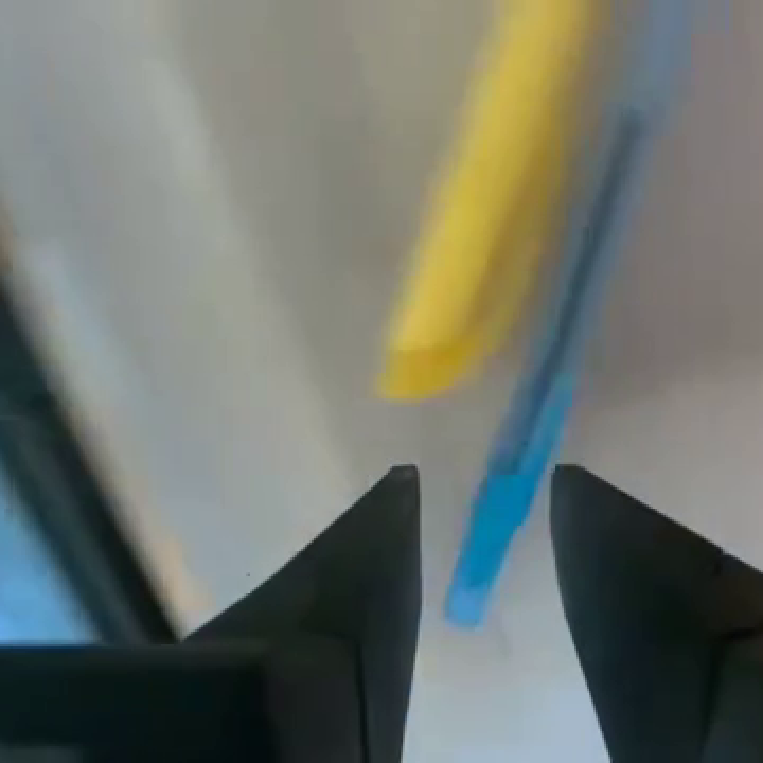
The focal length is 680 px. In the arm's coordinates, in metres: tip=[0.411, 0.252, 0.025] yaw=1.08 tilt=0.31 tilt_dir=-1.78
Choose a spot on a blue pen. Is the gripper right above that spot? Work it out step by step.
Blue pen: pixel (605, 210)
Going straight down, the gripper lands at: (512, 419)
Offset right in the picture ≈ 0.013 m
Offset up in the picture ≈ 0.041 m
Picture right, in the arm's axes = (cos(yaw), sin(yaw)) = (cos(1.08), sin(1.08)) = (0.471, 0.882)
Picture up, in the arm's axes = (-sin(yaw), cos(yaw)) = (-0.882, 0.471)
Move = offset right × picture right + offset up × picture up = 0.013 × (0.471, 0.882) + 0.041 × (-0.882, 0.471) = (-0.030, 0.031) m
Goal = tip + move = (0.411, 0.252) + (-0.030, 0.031) = (0.381, 0.283) m
Length of the move = √((-0.030)² + 0.031²) = 0.043 m
Lined up (within 0.02 m)? 0.043 ≥ 0.02, so no
